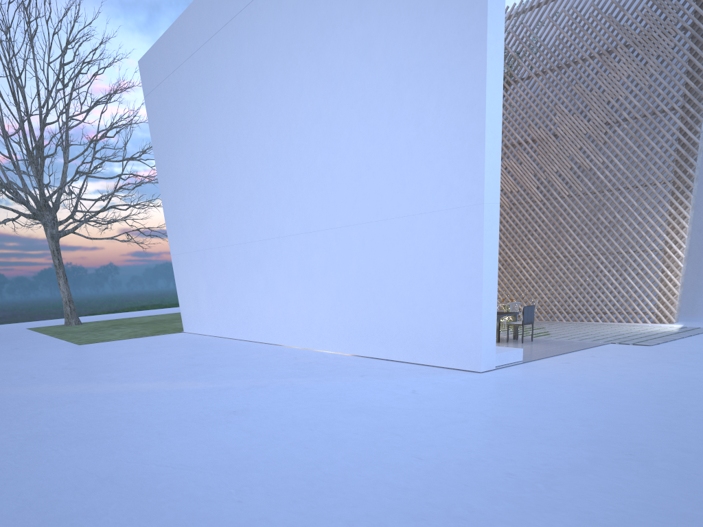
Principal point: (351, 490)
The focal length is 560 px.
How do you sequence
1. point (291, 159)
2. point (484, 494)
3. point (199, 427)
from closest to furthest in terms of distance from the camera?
1. point (484, 494)
2. point (199, 427)
3. point (291, 159)

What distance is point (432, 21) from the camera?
456 centimetres

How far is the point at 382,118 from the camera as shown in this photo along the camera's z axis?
528 cm

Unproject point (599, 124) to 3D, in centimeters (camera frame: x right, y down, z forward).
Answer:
(322, -475, 733)

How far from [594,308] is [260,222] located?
4.85 m

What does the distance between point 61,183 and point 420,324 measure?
12.7m

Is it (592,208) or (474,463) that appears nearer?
(474,463)

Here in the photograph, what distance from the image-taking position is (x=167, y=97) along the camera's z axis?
8.83 metres

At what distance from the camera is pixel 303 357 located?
6.83 m

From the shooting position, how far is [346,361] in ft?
20.7

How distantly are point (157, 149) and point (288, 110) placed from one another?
14.6 ft

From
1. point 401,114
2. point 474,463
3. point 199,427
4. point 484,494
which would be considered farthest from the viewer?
point 401,114

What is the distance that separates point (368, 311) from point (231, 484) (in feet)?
13.0

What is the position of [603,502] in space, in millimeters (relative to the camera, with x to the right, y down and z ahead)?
(1050, 50, 2352)

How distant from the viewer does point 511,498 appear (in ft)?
8.06

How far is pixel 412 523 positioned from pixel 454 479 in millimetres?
518

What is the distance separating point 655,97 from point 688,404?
17.8ft

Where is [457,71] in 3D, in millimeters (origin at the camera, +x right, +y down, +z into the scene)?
(845, -3339, 4501)

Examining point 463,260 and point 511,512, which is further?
point 463,260

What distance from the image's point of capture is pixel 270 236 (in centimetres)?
747

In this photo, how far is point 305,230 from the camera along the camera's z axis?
6.78 meters

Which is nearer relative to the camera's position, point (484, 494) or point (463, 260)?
point (484, 494)

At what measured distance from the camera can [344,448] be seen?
329cm
